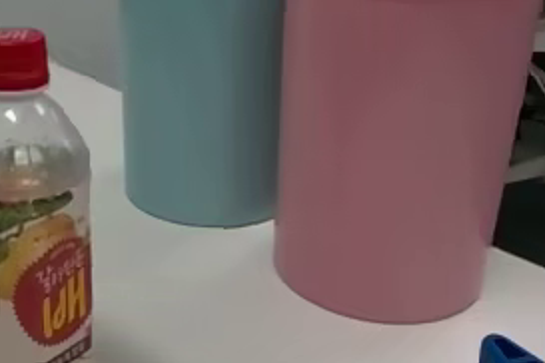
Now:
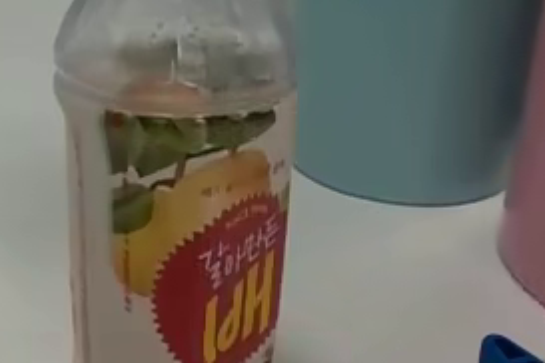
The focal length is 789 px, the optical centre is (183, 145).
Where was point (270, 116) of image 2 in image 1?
[69, 195]
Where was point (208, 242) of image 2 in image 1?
[41, 266]
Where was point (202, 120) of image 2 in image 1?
[30, 201]
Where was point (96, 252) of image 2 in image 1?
out of view
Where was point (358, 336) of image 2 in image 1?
[166, 321]
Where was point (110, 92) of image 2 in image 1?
out of view
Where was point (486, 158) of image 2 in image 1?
[267, 191]
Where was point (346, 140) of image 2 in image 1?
[167, 184]
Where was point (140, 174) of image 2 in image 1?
out of view
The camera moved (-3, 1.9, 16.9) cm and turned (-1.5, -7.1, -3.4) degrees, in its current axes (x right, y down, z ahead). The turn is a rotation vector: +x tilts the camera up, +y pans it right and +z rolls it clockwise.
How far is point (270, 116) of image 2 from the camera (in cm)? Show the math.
Same point in image 1: (69, 195)
Lens distortion: small
Corrected for the turn = (69, 195) rotated by (1.5, 7.1, 3.4) degrees = (165, 170)
Shift in x = 165 - 270 = -105 px
Pixels from centre = 165 - 183 = -18 px
Depth = (focal length * move right - pixels from centre * move ahead) / shift = (789 * (-3) - (-18) * 16.9) / (-105) = (-2367 - (-304.2)) / (-105) = -2062.8 / (-105) = 19.6 cm
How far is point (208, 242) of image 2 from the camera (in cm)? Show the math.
Same point in image 1: (41, 266)
Lens distortion: small
Corrected for the turn = (41, 266) rotated by (1.5, 7.1, 3.4) degrees = (134, 238)
Shift in x = 134 - 208 = -74 px
Pixels from centre = 134 - 183 = -49 px
Depth = (focal length * move right - pixels from centre * move ahead) / shift = (789 * (-3) - (-49) * 16.9) / (-74) = (-2367 - (-828.1)) / (-74) = -1538.9 / (-74) = 20.8 cm
